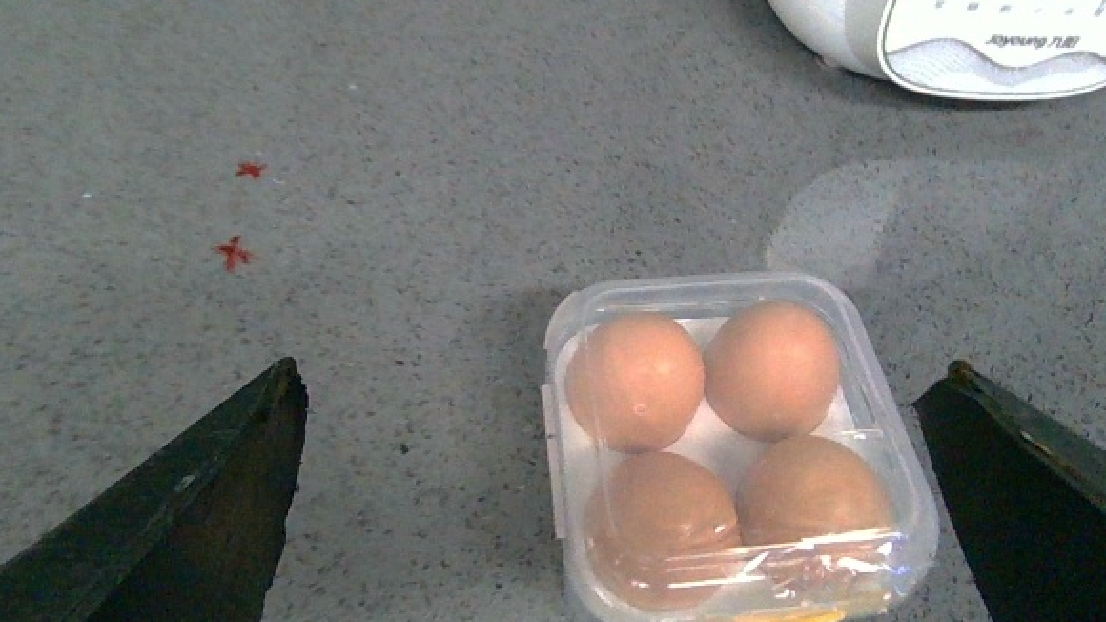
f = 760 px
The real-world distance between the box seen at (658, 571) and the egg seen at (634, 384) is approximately 5.0 cm.
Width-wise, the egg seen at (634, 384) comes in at 4.0 cm.
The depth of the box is 19.1 cm.
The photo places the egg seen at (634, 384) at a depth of 21.9 cm.
